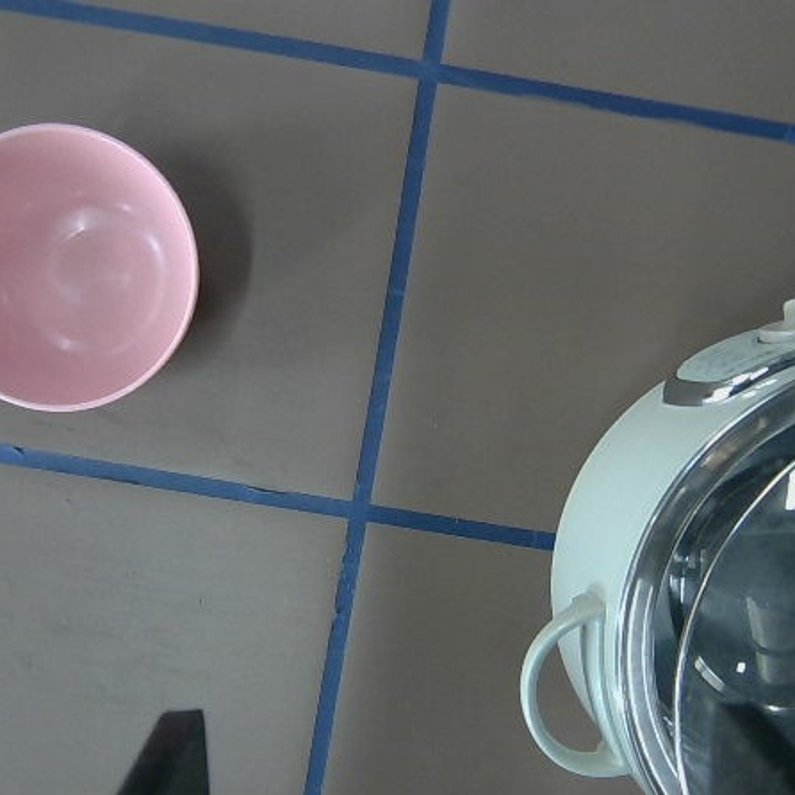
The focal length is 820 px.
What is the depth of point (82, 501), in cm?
45.6
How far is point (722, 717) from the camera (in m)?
0.140
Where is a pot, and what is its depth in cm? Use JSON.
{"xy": [749, 628], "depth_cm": 41.0}
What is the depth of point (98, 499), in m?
0.456
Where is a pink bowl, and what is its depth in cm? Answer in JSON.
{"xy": [56, 248], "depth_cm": 43.3}
